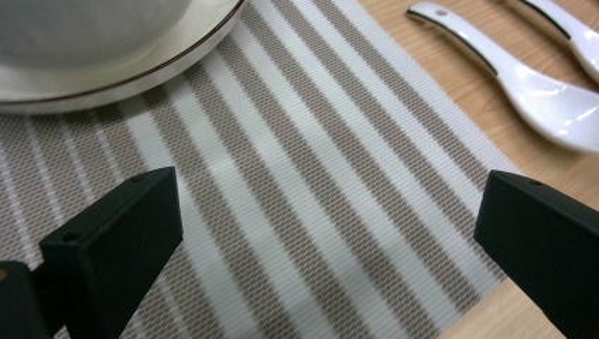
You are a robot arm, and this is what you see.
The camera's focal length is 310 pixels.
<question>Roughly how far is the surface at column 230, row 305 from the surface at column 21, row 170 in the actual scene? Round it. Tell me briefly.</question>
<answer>Approximately 11 centimetres.</answer>
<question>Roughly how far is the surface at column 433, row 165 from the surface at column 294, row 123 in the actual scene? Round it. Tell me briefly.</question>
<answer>Approximately 7 centimetres.</answer>
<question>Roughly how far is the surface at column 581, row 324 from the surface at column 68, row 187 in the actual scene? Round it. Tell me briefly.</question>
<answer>Approximately 17 centimetres.</answer>
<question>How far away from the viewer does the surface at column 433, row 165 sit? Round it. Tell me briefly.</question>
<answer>Around 15 centimetres.</answer>
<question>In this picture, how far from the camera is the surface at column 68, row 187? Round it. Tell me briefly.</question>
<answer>13 centimetres or so.</answer>
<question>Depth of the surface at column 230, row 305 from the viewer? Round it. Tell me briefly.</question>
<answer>Depth: 11 centimetres.</answer>
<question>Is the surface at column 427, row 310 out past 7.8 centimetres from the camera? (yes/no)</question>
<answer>Yes</answer>
